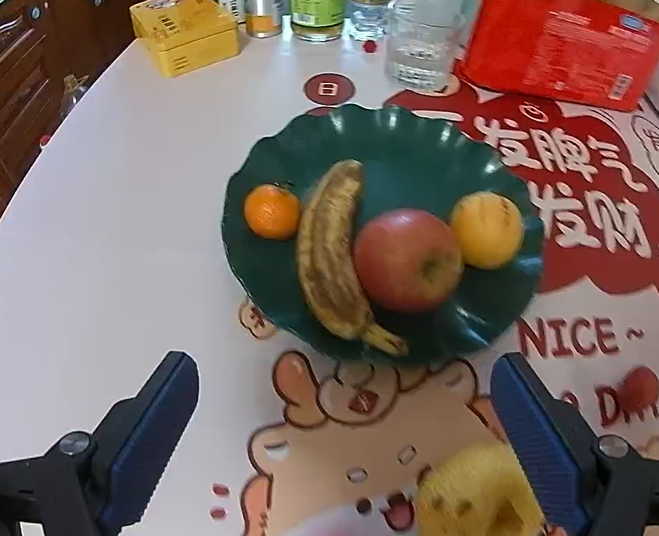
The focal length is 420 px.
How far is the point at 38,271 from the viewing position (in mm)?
290

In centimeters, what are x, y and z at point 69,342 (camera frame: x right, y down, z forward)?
(-18.8, 5.6, 26.0)

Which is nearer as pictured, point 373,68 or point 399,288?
point 399,288

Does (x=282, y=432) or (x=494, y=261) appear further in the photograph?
(x=494, y=261)

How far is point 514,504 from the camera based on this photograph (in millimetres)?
167

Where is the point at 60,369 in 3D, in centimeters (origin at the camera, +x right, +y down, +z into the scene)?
(-19.0, 7.4, 24.9)

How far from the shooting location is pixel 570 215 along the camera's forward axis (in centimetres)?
34.3

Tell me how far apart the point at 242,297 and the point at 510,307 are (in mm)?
184

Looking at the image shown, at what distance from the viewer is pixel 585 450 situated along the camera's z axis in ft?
0.229

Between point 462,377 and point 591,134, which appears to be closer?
point 462,377

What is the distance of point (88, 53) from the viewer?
1.326 meters

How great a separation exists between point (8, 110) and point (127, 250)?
45.79 inches

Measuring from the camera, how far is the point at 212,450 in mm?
230

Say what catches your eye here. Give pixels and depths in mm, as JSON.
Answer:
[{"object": "green plate", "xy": [411, 152], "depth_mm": 356}, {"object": "table", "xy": [89, 221], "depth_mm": 321}, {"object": "orange", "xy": [488, 229], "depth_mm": 264}, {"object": "spotted banana", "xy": [329, 248], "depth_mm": 265}, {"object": "yellow tin", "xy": [185, 32], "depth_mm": 413}, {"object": "tangerine", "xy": [272, 212], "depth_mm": 282}]

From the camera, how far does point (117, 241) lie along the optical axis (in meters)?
0.309

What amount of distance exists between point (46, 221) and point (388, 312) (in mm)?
307

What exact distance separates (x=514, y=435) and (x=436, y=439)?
0.510ft

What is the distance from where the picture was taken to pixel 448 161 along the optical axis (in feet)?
1.151
